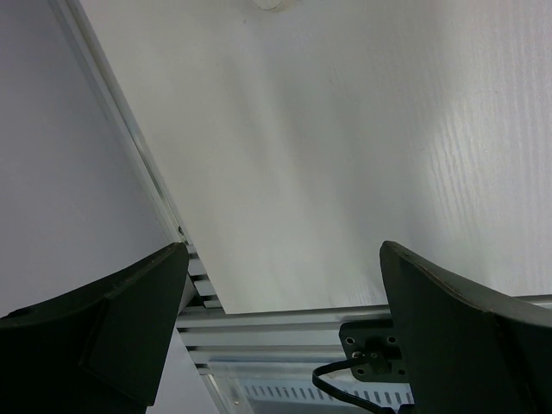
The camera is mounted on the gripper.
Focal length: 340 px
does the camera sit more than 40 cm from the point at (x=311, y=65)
no
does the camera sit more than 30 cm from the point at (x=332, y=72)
no
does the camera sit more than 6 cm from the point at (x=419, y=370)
yes
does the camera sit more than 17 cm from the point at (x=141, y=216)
yes
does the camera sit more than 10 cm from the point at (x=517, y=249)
yes
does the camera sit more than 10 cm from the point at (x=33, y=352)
no
